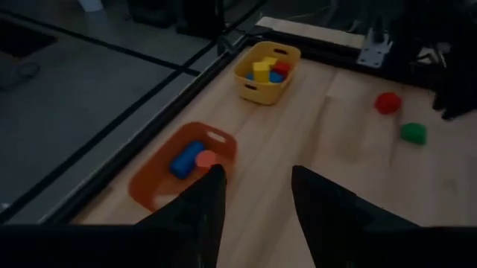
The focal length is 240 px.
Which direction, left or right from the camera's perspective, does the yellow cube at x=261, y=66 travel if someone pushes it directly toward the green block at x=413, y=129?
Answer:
Right
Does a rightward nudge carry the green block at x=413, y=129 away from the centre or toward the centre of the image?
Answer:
Away from the centre
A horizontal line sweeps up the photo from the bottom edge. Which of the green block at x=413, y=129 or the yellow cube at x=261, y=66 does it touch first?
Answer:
The green block
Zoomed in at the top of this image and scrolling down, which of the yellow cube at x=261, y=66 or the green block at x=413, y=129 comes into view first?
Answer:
The yellow cube
